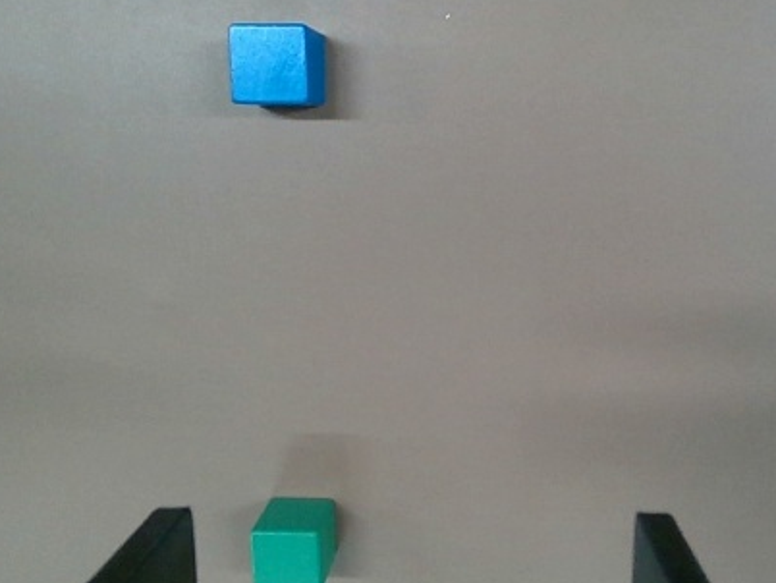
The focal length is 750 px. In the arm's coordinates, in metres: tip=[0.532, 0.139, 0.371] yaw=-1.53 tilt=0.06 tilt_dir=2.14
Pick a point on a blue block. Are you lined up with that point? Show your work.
Blue block: at (277, 55)
Where the gripper would land: (478, 266)
Error right in the picture ~ -0.122 m
Error up in the picture ~ 0.143 m
Picture right, in the arm's axes = (cos(yaw), sin(yaw)) = (cos(-1.53), sin(-1.53)) = (0.041, -0.999)
Picture up, in the arm's axes = (-sin(yaw), cos(yaw)) = (0.999, 0.041)
Move = error right * picture right + error up * picture up = -0.122 * (0.041, -0.999) + 0.143 * (0.999, 0.041) = (0.138, 0.128) m
Goal = tip + move = (0.532, 0.139) + (0.138, 0.128) = (0.670, 0.267) m
Distance to move = sqrt(0.138**2 + 0.128**2) = 0.188 m
Lined up (within 0.02 m)? 0.188 >= 0.02, so no
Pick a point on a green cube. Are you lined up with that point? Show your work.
Green cube: at (298, 527)
Where the gripper would land: (478, 266)
Error right in the picture ~ -0.129 m
Error up in the picture ~ -0.183 m
Picture right, in the arm's axes = (cos(yaw), sin(yaw)) = (cos(-1.53), sin(-1.53)) = (0.041, -0.999)
Picture up, in the arm's axes = (-sin(yaw), cos(yaw)) = (0.999, 0.041)
Move = error right * picture right + error up * picture up = -0.129 * (0.041, -0.999) + (-0.183) * (0.999, 0.041) = (-0.188, 0.121) m
Goal = tip + move = (0.532, 0.139) + (-0.188, 0.121) = (0.344, 0.260) m
Distance to move = sqrt((-0.188)**2 + 0.121**2) = 0.224 m
Lined up (within 0.02 m)? 0.224 >= 0.02, so no
